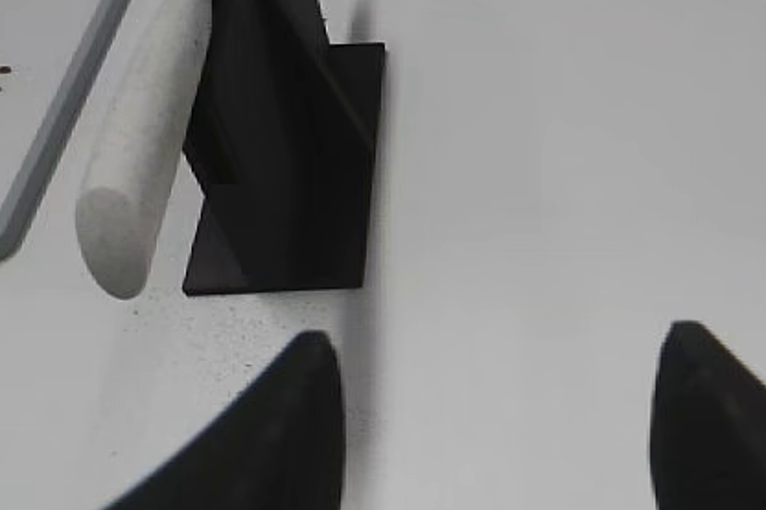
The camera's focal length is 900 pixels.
What's the left-right separation from the fingertips to the stand at (288, 115)? A rough figure will do. Use a full sentence.
The sideways correction needed to align the end effector with the stand at (288, 115) is 87 mm to the left.
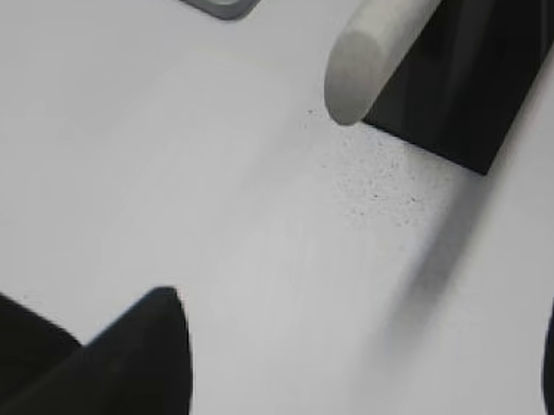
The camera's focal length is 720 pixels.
What's the left-right separation from the fingertips to the black stand at (486, 84)? A rough figure will do. Use a full sentence.
The sideways correction needed to align the end effector with the black stand at (486, 84) is 65 mm to the right.
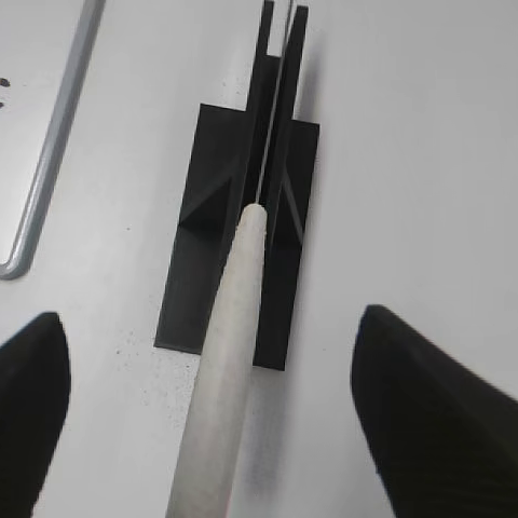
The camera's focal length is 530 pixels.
What's the left-right separation from the fingertips to the handle at (229, 356)? A rough figure will do. Use a full sentence.
The sideways correction needed to align the end effector with the handle at (229, 356) is 5 mm to the right.
